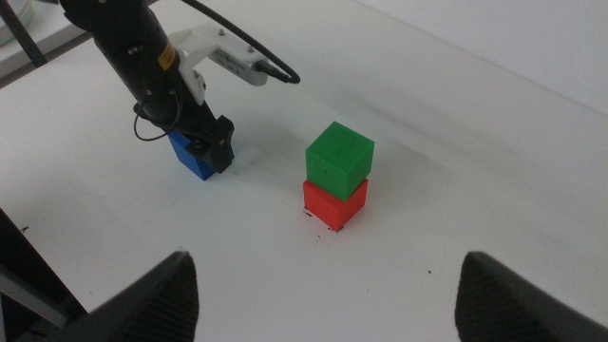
(1) By how much, and which way, is the red cube at <334, 210> off to the side of the gripper? [m]
Solution: I need to move sideways to line up with the red cube at <334, 210>, and the move is 0.024m to the right.
(2) Looking at this frame, should the TCP go left to align with the green cube at <340, 151>? Answer yes or no.
Solution: No
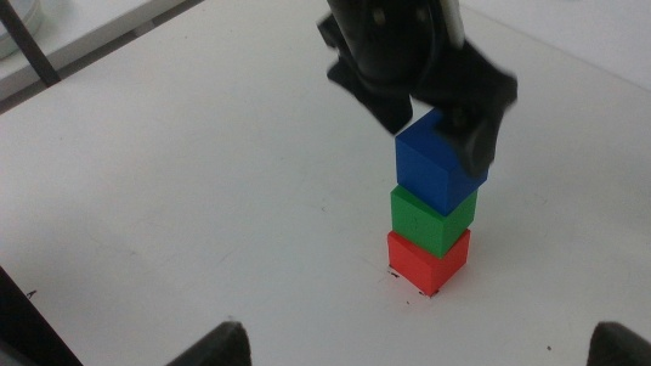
(3) By how much, and which way, is the blue cube at <432, 176> off to the side of the gripper? [m]
Solution: I need to move sideways to line up with the blue cube at <432, 176>, and the move is 0.022m to the right.
(4) Looking at this frame, should the TCP go left to align with the green cube at <432, 230>? Answer yes or no.
Solution: No
